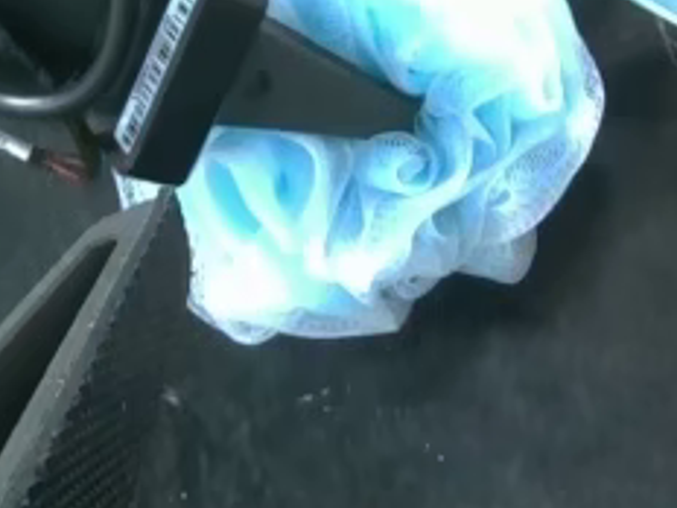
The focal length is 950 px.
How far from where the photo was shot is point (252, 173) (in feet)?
0.834

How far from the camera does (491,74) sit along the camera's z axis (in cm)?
23.7

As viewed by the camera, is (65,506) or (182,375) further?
(182,375)

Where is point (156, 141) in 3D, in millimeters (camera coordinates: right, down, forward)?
(-40, -25, 221)

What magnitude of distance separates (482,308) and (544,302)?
1.8 centimetres

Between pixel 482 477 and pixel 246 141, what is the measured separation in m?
0.108

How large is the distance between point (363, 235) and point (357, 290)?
15mm

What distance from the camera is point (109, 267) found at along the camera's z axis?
109mm

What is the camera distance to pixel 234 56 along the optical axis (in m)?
0.212

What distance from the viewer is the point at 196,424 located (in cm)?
29.1

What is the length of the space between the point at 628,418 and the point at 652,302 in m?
0.037

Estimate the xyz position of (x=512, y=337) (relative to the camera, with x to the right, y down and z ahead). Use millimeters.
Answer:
(51, 24, 270)

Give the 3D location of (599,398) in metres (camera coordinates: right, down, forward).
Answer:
(0.071, 0.039, 0.251)

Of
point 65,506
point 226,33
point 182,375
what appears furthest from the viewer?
point 182,375

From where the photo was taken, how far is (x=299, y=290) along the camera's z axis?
0.843ft

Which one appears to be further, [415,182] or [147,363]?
[415,182]

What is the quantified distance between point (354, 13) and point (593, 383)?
117 millimetres

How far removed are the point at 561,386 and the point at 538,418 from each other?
1.1 centimetres

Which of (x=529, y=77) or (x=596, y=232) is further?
(x=596, y=232)

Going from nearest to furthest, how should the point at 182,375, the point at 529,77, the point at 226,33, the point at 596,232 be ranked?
the point at 226,33
the point at 529,77
the point at 596,232
the point at 182,375

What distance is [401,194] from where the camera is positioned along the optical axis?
0.818 feet

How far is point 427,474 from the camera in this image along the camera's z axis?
0.842 feet

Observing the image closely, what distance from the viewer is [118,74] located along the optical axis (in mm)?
213
